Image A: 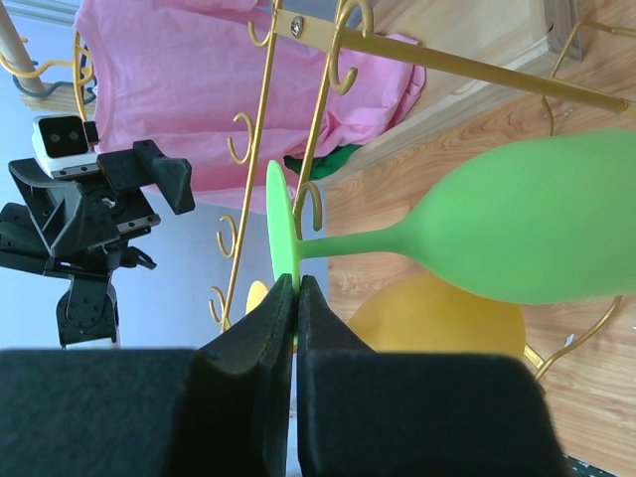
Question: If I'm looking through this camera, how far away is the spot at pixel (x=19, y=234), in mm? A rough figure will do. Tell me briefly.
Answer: Somewhere near 396 mm.

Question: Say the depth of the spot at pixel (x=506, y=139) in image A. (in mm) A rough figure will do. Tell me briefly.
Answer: Approximately 464 mm.

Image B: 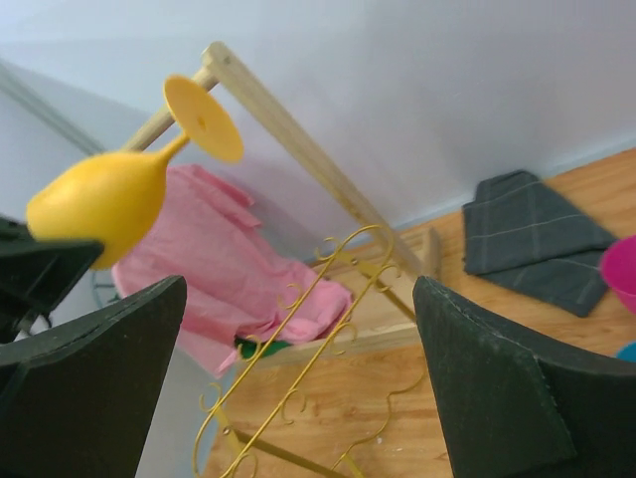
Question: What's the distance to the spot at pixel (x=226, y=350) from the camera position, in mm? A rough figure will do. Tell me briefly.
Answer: 750 mm from the camera.

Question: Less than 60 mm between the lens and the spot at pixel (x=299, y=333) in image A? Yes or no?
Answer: no

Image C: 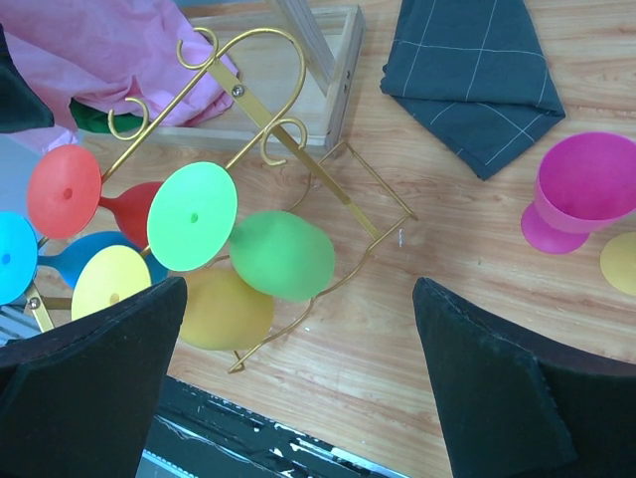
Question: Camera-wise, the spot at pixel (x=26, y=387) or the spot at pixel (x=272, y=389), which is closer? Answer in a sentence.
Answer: It looks like the spot at pixel (x=26, y=387) is nearer.

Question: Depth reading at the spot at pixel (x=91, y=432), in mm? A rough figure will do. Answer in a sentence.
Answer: I'd say 88 mm.

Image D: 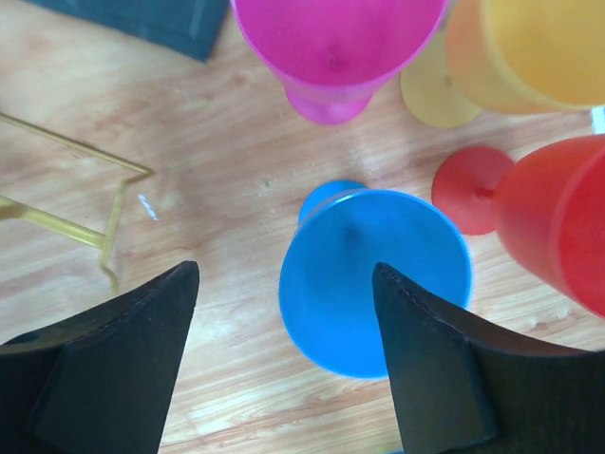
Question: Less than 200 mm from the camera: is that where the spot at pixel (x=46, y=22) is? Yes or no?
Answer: no

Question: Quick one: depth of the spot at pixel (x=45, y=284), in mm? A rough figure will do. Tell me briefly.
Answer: 340 mm, roughly.

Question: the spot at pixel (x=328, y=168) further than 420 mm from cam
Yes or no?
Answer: no

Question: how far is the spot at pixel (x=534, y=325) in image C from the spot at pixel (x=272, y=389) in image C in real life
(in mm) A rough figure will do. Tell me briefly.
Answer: approx 361 mm

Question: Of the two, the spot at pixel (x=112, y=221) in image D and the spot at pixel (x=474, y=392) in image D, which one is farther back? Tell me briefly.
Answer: Farther: the spot at pixel (x=112, y=221) in image D

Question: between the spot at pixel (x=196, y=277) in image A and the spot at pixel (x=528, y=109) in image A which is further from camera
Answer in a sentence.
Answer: The spot at pixel (x=196, y=277) in image A is more distant.

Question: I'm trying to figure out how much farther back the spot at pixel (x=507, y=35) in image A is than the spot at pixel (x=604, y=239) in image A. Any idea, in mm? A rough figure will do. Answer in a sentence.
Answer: The spot at pixel (x=507, y=35) in image A is 319 mm farther back.

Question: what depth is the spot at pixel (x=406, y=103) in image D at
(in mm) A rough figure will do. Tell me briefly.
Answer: 300 mm or so.

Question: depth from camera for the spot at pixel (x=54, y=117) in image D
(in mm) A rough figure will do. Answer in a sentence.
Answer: That's 314 mm.

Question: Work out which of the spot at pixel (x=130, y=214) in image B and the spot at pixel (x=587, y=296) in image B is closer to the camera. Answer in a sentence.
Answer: The spot at pixel (x=130, y=214) in image B is closest.

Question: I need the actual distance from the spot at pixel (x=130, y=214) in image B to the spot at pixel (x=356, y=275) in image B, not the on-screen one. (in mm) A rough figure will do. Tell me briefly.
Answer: Approximately 689 mm.

